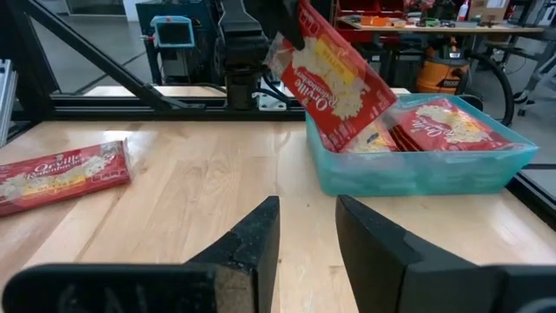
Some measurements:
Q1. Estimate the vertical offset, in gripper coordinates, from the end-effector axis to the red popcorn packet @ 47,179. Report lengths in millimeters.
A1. down 89 millimeters

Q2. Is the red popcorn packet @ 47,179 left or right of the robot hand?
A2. left

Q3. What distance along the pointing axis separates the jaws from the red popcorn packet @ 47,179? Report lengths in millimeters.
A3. 214 millimeters

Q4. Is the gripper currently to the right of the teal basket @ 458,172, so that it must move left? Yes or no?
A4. no

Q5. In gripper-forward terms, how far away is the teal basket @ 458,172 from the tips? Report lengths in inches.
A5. 8.0 inches

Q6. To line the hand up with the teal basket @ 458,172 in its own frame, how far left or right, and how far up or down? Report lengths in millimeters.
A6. right 198 millimeters; down 75 millimeters

